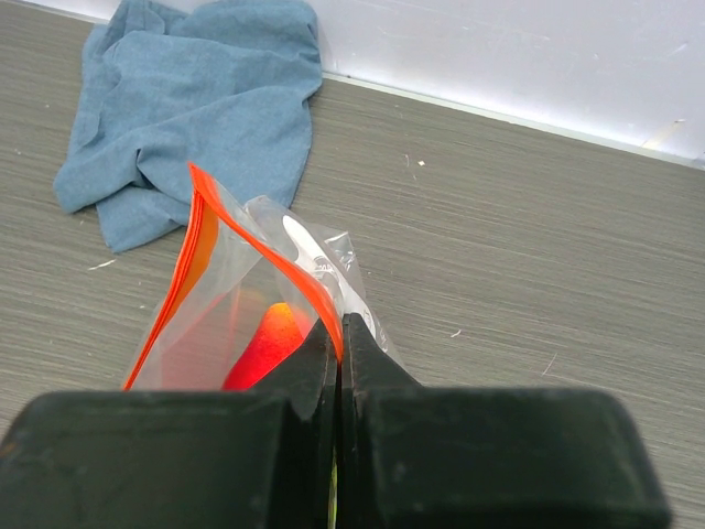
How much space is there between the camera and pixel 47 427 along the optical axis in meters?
0.033

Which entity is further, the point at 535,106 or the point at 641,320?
the point at 535,106

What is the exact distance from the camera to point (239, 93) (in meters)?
0.505

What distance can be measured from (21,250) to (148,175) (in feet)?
0.458

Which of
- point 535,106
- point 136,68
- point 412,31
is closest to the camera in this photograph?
point 136,68

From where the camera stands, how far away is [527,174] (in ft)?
1.694

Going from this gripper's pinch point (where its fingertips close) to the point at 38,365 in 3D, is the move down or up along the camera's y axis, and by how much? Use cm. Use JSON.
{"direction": "down", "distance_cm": 6.2}

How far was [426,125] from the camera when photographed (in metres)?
0.538

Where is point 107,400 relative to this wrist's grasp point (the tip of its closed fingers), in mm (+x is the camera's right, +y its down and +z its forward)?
(-17, -7, -115)

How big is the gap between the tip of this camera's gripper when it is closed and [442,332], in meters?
0.279

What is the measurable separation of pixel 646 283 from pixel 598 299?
2.52 inches

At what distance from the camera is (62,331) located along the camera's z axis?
37.3 centimetres

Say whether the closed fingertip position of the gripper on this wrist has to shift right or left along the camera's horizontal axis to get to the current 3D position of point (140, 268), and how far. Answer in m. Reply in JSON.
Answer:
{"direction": "left", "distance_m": 0.193}

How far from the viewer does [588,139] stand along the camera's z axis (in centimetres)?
57.3

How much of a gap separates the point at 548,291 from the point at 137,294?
1.320 ft

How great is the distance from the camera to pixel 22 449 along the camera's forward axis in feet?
0.105

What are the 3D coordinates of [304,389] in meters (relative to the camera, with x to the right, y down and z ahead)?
(-0.008, 0.023, 0.082)

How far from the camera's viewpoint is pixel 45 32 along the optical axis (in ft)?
1.801

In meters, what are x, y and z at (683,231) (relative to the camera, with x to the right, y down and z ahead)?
(0.393, -0.044, 0.499)

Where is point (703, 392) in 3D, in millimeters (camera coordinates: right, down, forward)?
(339, 117, 407)

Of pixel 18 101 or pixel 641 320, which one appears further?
pixel 18 101

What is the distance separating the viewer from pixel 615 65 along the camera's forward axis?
1.642 ft

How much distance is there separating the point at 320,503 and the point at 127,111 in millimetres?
498

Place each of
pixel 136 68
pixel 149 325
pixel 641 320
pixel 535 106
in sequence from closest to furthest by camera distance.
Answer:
1. pixel 149 325
2. pixel 641 320
3. pixel 136 68
4. pixel 535 106

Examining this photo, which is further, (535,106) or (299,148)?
(535,106)

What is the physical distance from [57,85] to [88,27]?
0.113 meters
